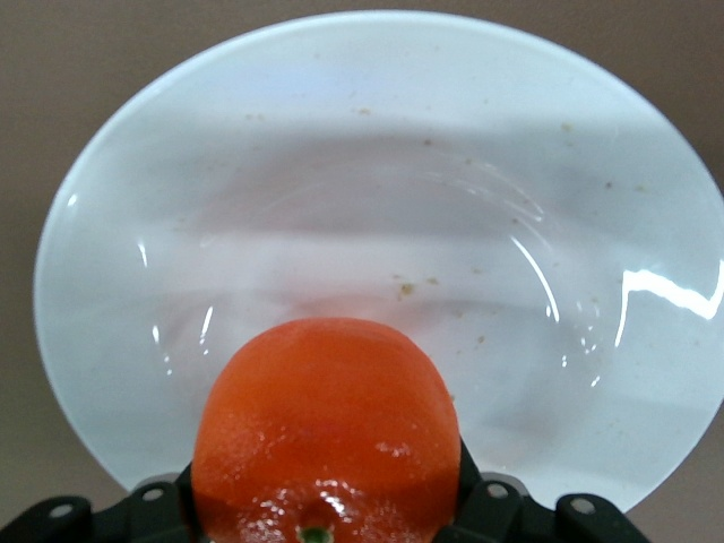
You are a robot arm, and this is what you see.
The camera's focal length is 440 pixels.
Any idea how far the point at 582,482 is from the orange @ 326,424?
Answer:
Around 5.2 inches.
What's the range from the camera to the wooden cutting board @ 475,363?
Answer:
I don't see the wooden cutting board anywhere in the frame.
Find a white plate. Give the pixel, then the depth in inches.
Answer:
588,170, 5.0 inches
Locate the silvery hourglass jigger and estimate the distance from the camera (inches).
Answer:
No silvery hourglass jigger in view, so I can't say.
